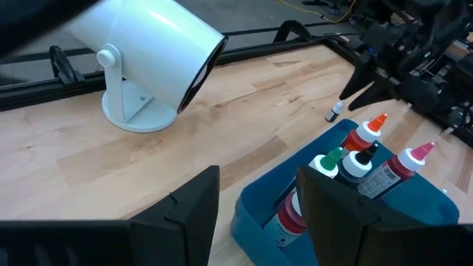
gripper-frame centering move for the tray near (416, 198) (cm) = right by 24.5 / down by 14.6
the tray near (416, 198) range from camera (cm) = 34.0
